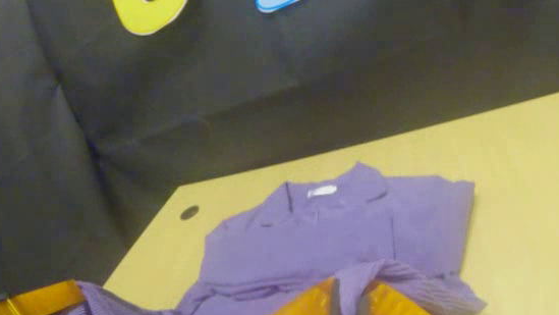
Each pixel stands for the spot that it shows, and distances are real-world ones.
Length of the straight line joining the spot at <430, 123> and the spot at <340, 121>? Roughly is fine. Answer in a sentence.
The real-world distance between the spot at <430, 123> and the spot at <340, 121> is approximately 0.18 meters.

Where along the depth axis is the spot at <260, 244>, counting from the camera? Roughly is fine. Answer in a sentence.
The camera is separated from the spot at <260, 244> by 0.46 meters.

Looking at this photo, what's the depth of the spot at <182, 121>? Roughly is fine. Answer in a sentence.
The estimated depth of the spot at <182, 121> from the camera is 0.77 meters.

